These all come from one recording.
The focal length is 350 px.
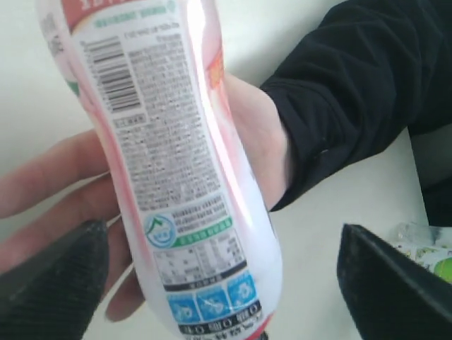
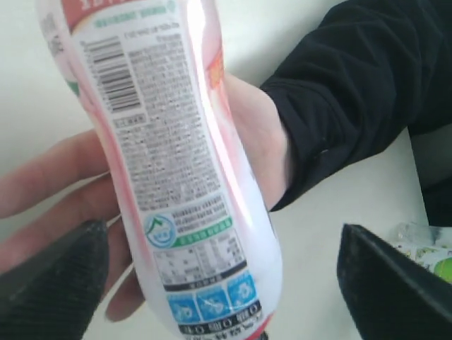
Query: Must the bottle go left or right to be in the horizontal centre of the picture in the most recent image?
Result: right
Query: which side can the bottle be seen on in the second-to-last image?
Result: left
